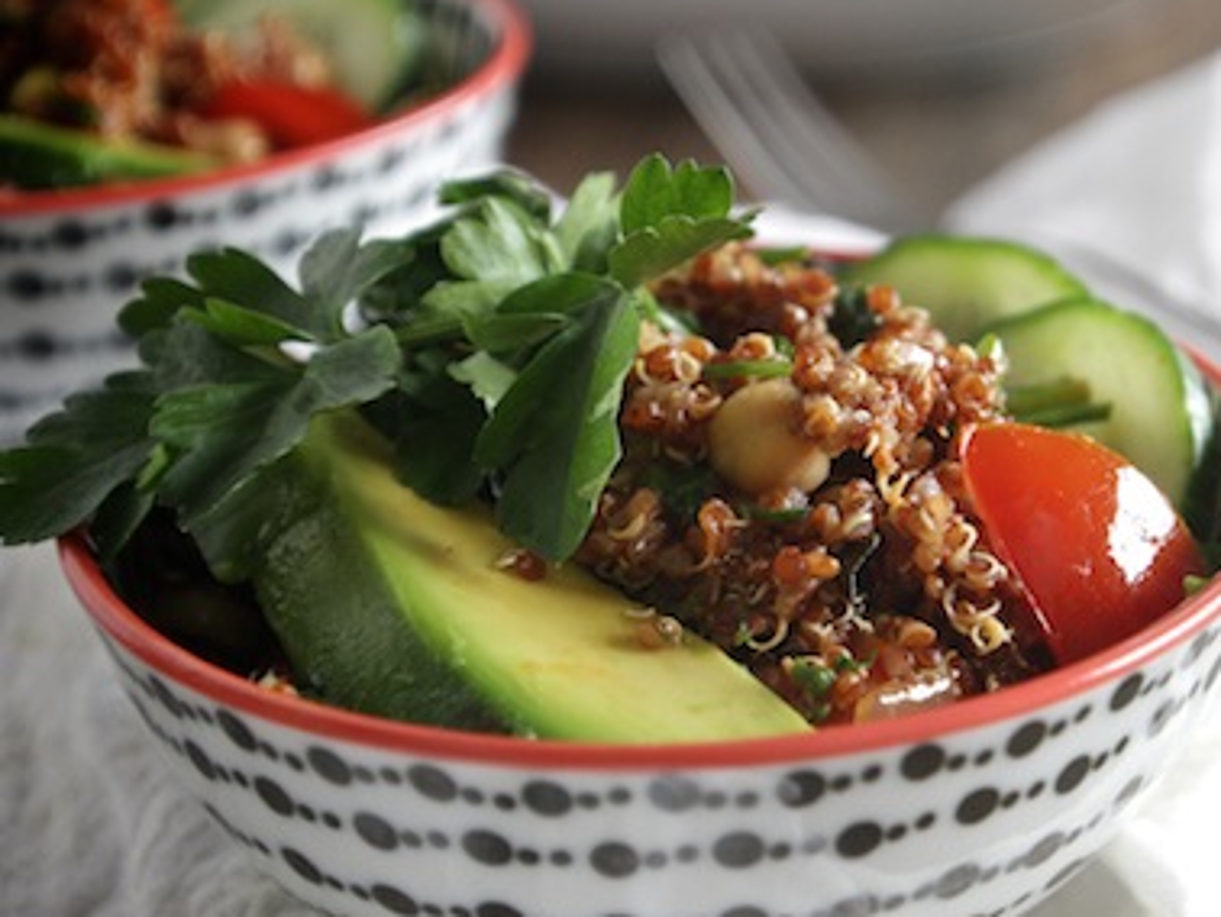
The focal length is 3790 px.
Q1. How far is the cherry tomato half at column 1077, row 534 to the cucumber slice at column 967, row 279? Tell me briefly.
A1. Straight line: 5.4 cm.

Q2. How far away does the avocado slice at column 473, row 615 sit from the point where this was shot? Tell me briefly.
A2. Looks like 35.3 cm.

